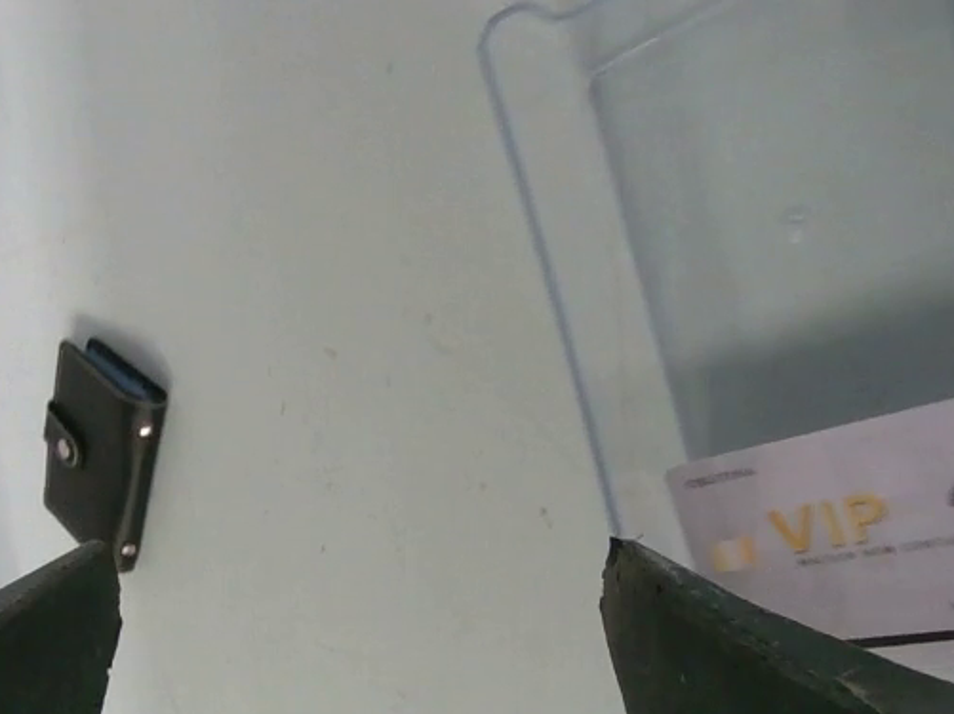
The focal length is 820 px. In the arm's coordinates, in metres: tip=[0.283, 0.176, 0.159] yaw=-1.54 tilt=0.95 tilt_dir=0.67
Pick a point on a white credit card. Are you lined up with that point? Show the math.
White credit card: at (892, 524)
Where the gripper would land if lowered vertically: (655, 455)
Offset right in the picture ≈ 0.067 m
Offset up in the picture ≈ -0.008 m
Picture right, in the arm's axes = (cos(yaw), sin(yaw)) = (cos(-1.54), sin(-1.54)) = (0.031, -1.000)
Picture up, in the arm's axes = (-sin(yaw), cos(yaw)) = (1.000, 0.031)
Move = offset right × picture right + offset up × picture up = 0.067 × (0.031, -1.000) + (-0.008) × (1.000, 0.031) = (-0.006, -0.067) m
Target = tip + move = (0.283, 0.176) + (-0.006, -0.067) = (0.277, 0.109) m
Distance to move = √((-0.006)² + (-0.067)²) = 0.067 m
Lined up (within 0.02 m)? 0.067 ≥ 0.02, so no
